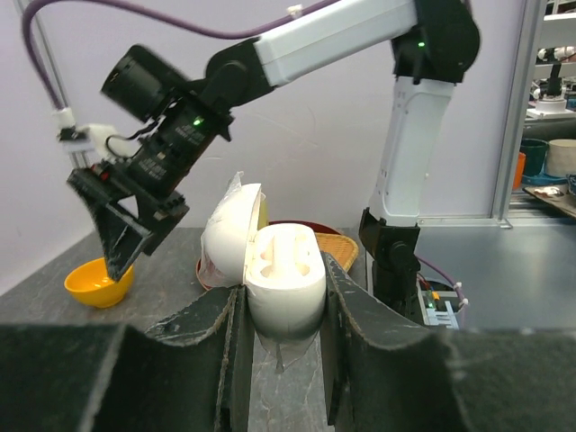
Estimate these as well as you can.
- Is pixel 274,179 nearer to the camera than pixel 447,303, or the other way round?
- Pixel 447,303
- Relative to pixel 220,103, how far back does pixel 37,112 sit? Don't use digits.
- Four hundred forty-four millimetres
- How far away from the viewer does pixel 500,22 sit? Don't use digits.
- Six hundred forty-six millimetres
